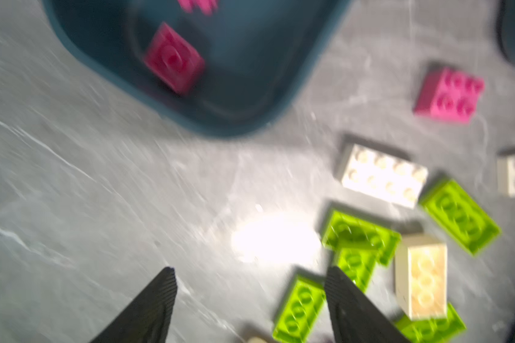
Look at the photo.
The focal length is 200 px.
- I want to know how far the lime green oblong lego @ column 346, row 228 is from the camera. I need it in mm.
- 184 mm
- At what distance from the camera does the small pink lego @ column 451, row 91 appear, in mm?
- 156 mm
- What is the longest dimension of the lime oblong brick @ column 447, row 202, in mm?
- 67 mm
- What is the depth value of the lime oblong brick @ column 447, row 202, in mm?
- 179 mm
